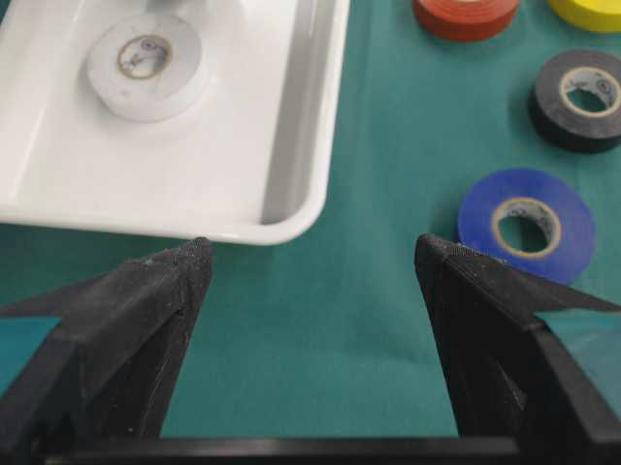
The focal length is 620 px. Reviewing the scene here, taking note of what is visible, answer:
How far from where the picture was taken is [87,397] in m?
0.092

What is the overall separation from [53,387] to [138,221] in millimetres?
247

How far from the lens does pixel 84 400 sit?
0.091m

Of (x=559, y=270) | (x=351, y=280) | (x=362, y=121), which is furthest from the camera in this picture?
(x=362, y=121)

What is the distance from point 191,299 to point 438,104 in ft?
0.950

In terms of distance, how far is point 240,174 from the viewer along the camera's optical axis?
38.4cm

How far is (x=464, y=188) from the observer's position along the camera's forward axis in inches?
14.59

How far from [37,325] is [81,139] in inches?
13.10

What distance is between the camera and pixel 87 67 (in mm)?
396

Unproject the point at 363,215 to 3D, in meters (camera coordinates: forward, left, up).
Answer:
(0.368, -0.036, 0.007)

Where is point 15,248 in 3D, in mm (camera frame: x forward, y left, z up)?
(374, 175, -13)

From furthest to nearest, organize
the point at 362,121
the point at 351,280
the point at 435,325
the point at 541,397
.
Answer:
the point at 362,121, the point at 351,280, the point at 435,325, the point at 541,397

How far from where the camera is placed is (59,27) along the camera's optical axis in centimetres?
43.6

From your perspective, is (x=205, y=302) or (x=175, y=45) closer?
(x=205, y=302)

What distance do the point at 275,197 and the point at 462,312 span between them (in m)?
0.253

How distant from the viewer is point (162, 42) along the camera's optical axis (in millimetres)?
401

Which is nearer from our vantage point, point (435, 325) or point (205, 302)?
point (435, 325)

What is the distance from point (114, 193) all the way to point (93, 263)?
0.152 feet

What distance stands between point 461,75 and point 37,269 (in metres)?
0.293

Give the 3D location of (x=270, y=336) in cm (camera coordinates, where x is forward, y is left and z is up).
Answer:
(34.1, 1.8, -6.0)

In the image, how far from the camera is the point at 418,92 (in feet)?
1.316

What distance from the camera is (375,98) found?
401mm

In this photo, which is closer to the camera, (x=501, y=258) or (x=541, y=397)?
(x=541, y=397)
